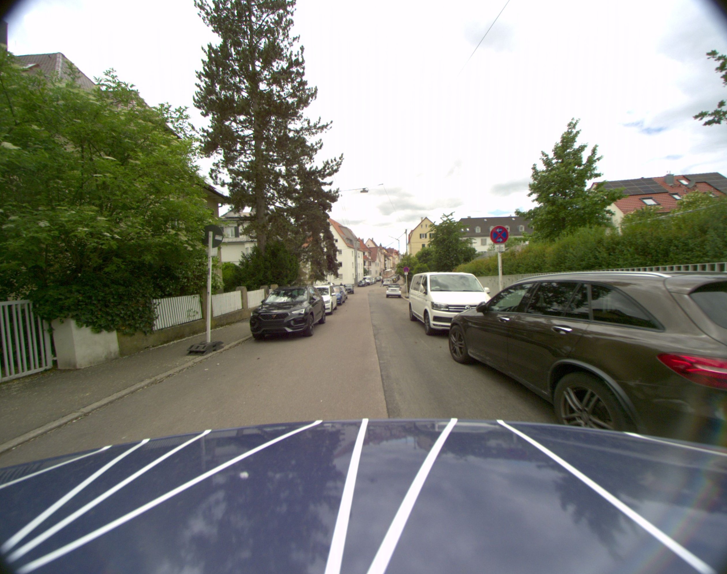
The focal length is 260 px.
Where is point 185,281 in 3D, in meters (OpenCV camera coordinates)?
(-5.54, -0.16, 8.22)

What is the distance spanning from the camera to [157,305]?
735 centimetres

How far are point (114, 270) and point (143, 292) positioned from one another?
851mm

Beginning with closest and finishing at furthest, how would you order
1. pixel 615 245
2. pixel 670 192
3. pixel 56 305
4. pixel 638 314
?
pixel 638 314
pixel 56 305
pixel 615 245
pixel 670 192

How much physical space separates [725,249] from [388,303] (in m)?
18.0

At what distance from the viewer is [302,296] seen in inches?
389

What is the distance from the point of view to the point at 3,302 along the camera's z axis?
5.41 m

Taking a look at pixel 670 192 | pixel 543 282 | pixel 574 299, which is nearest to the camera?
pixel 574 299

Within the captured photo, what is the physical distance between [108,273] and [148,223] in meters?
1.44

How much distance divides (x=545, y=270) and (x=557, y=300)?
23.7ft

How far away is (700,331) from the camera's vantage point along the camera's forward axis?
1.68 m

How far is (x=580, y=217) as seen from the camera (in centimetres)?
1272

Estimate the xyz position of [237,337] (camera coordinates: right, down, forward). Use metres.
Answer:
(-4.25, 1.71, 8.88)

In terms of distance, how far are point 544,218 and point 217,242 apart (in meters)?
14.9

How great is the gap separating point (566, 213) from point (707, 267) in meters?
10.2

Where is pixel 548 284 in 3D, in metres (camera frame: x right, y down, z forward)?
(6.03, -0.07, 8.49)

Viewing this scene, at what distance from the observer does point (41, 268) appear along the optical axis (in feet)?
16.5

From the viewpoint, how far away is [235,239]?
36.7 m

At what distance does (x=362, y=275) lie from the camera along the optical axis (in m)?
74.5

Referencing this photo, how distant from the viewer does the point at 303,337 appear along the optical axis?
313 inches

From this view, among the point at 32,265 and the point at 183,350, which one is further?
the point at 183,350

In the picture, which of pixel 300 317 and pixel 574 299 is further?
pixel 300 317

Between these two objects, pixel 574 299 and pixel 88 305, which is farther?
pixel 88 305
